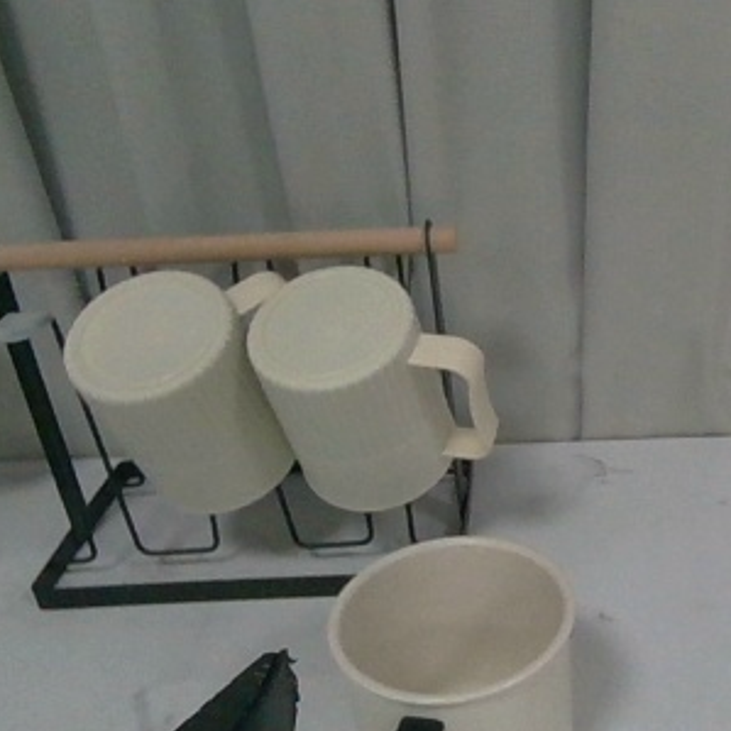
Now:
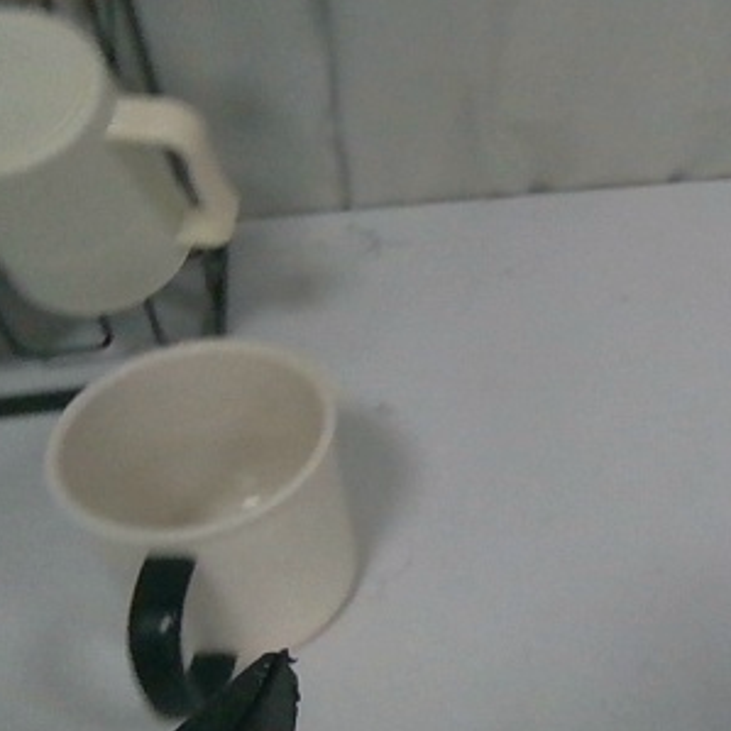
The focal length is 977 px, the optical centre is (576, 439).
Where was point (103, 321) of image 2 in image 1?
[369, 520]
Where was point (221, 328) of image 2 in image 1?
[466, 533]
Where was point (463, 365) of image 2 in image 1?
[679, 583]
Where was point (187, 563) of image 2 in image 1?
[437, 726]
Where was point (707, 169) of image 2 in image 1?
out of view
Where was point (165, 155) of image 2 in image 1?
[443, 382]
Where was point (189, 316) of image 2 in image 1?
[436, 523]
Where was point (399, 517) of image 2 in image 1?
[614, 717]
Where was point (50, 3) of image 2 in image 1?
[370, 265]
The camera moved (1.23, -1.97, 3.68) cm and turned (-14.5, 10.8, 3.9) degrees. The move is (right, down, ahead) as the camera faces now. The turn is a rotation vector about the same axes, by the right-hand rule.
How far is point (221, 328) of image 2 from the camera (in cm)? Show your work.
In image 1: (466, 533)
Lens distortion: small
Corrected for the turn = (466, 533) rotated by (14.5, -10.8, -3.9) degrees = (269, 297)
Parallax in x = 269 - 221 = 48 px
Pixels from centre = 269 - 576 = -307 px
Depth = (focal length × move right - pixels from centre × move ahead) / parallax = (977 × 1.23 - (-307) × 3.68) / 48 = (1201.71 - (-1129.76)) / 48 = 2331.47 / 48 = 48.6 cm
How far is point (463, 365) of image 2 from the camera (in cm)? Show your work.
In image 1: (679, 583)
Lens distortion: small
Corrected for the turn = (679, 583) rotated by (14.5, -10.8, -3.9) degrees = (494, 333)
Parallax in y = 333 - 365 = -32 px
Pixels from centre = 333 - 439 = -106 px
Depth = (focal length × move down - pixels from centre × move ahead) / parallax = (977 × (-1.97) - (-106) × 3.68) / (-32) = (-1924.69 - (-390.08)) / (-32) = -1534.61 / (-32) = 48.0 cm
